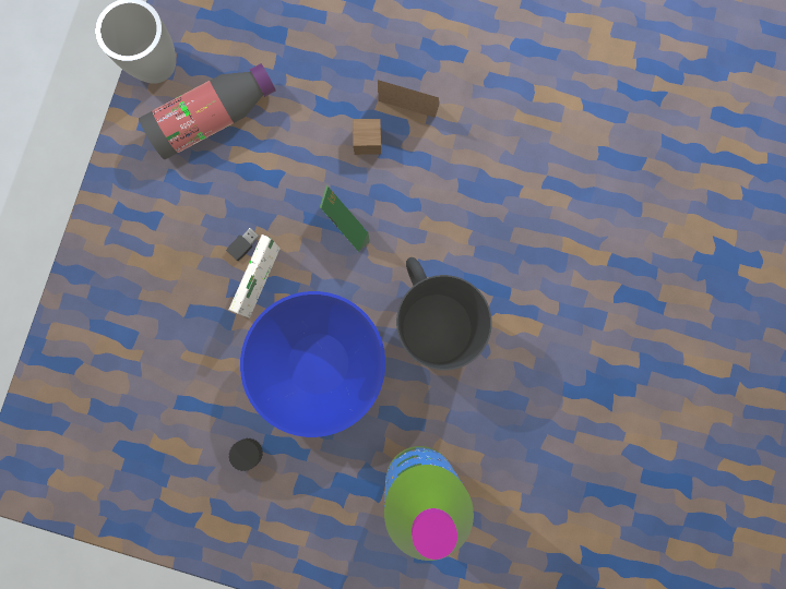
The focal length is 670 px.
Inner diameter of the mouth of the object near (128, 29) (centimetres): 5 centimetres
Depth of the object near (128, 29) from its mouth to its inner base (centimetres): 6 centimetres
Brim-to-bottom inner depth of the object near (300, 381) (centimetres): 5 centimetres
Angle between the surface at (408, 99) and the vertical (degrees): 0°
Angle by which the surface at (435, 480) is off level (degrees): 64°
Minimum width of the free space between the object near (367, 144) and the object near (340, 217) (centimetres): 5 centimetres
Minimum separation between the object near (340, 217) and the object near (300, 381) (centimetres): 6 centimetres
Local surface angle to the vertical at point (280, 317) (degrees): 34°
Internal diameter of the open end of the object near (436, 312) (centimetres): 8 centimetres
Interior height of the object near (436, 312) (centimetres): 9 centimetres
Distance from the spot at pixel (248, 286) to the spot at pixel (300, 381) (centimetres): 11 centimetres
